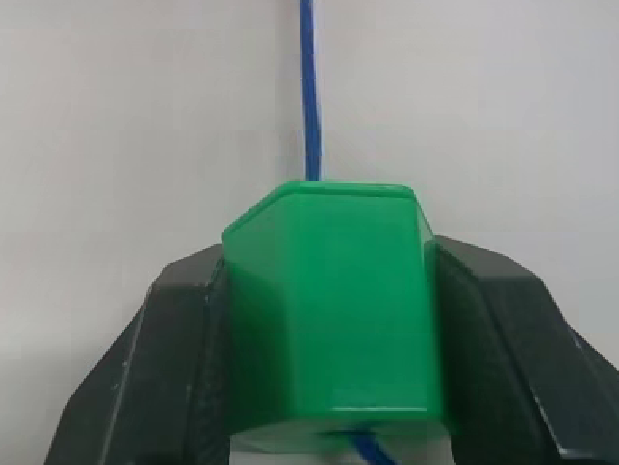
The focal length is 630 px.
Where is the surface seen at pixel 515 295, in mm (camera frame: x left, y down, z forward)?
(-24, 8, 76)

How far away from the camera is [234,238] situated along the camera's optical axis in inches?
3.67

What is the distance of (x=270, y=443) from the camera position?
90 mm

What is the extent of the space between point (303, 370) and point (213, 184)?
4.5 cm

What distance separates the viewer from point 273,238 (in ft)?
0.275

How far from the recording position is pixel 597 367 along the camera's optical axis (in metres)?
0.068

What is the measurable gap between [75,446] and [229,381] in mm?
24

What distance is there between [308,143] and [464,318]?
45mm

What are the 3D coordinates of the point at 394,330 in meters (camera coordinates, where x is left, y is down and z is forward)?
(-0.010, 0.012, 0.077)

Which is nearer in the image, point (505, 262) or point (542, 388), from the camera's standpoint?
point (542, 388)

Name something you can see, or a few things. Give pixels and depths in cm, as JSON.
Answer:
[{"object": "green block", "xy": [330, 303], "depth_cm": 7.7}]

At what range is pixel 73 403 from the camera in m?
0.066

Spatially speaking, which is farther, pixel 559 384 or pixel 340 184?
pixel 340 184

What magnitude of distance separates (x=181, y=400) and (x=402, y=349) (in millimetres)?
28

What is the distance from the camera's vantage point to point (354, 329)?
76 millimetres

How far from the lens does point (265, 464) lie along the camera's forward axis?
8.8 cm

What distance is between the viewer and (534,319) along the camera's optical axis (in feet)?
0.238
